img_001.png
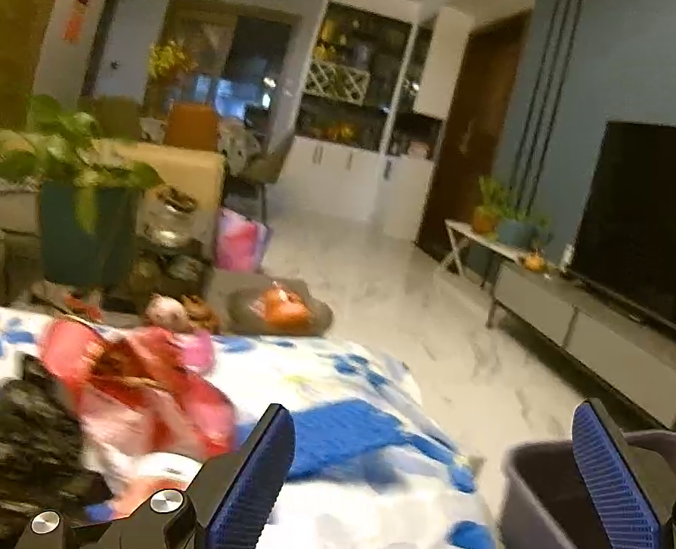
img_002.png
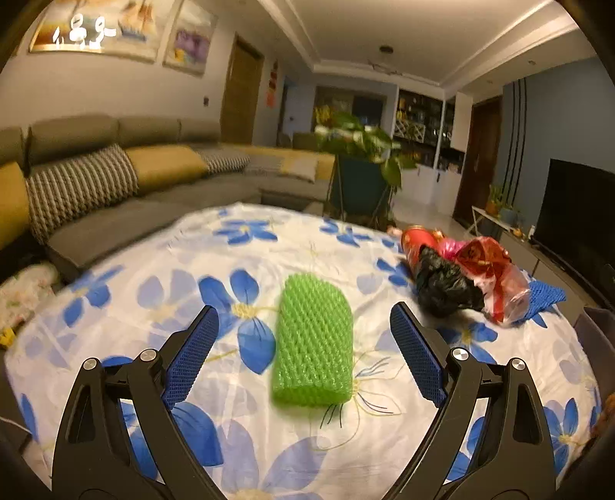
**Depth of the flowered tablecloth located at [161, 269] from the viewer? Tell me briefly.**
Close to 21 cm.

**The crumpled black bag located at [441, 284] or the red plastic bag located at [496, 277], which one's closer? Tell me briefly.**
the crumpled black bag

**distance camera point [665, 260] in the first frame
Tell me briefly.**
152 cm, roughly.

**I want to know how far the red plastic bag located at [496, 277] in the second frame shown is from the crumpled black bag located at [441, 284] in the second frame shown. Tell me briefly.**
12 cm

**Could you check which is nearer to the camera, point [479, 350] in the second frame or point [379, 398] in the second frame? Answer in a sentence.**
The closer one is point [379, 398] in the second frame.

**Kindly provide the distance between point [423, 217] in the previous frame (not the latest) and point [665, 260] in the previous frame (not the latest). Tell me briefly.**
Close to 304 cm.

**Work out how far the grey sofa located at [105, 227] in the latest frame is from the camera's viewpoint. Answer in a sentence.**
It's roughly 61 cm from the lens.

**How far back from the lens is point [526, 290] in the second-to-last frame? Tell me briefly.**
207 cm, roughly.

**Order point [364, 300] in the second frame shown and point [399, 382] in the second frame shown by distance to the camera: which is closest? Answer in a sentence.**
Point [399, 382] in the second frame shown sits closer.

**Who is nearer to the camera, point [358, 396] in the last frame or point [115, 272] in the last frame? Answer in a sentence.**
I'd say point [358, 396] in the last frame.

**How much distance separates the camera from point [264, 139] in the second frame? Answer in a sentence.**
I'd estimate 363 cm.

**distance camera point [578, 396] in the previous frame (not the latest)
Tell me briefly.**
Estimated at 169 cm.

